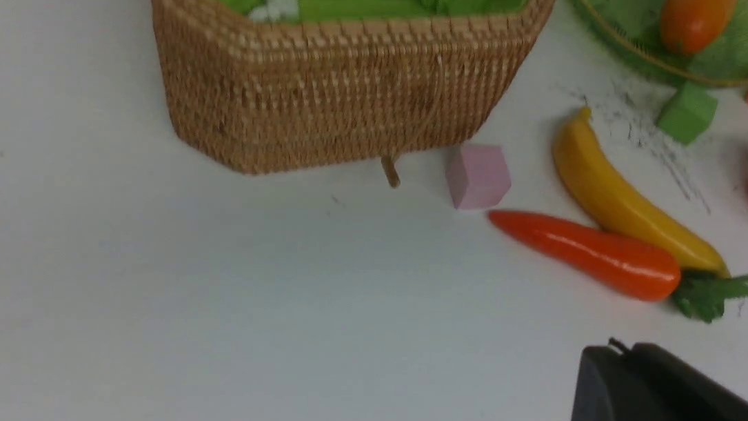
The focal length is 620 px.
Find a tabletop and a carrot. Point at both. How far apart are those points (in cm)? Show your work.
Tabletop: at (209, 335), depth ≈ 40.2 cm
Carrot: at (588, 252), depth ≈ 46.8 cm
Gap across the image ≈ 27.1 cm
Depth gap = 46.8 − 40.2 = 6.6 cm
Straight-line distance = √(gap across the image² + depth gap²) = √(27.1² + 6.6²) = 27.9 cm
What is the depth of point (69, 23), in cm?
49.1
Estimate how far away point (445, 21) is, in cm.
39.3
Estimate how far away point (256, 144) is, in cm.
41.9
